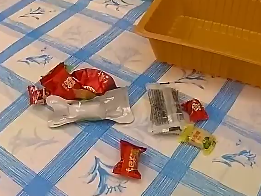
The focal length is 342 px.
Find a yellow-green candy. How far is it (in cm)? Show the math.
Location: (197, 138)
Edge pixels: (182, 131), (214, 147)
Apparent size = sqrt((214 - 182)^2 + (147 - 131)^2) = 36 px
True size: about 4.7 cm
Distance from the camera = focal length * true size / apparent size = 342 * 4.7 / 36 = 44.7 cm
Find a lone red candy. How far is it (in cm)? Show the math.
Location: (129, 160)
Edge pixels: (125, 177), (134, 144)
Apparent size = sqrt((134 - 125)^2 + (177 - 144)^2) = 34 px
True size: about 4.1 cm
Distance from the camera = focal length * true size / apparent size = 342 * 4.1 / 34 = 41.2 cm
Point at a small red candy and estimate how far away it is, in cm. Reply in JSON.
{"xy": [195, 109], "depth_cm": 45.8}
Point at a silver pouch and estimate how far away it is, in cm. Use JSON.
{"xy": [90, 112], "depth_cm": 44.5}
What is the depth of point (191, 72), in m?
0.534
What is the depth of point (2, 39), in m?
0.576
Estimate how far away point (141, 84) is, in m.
0.510
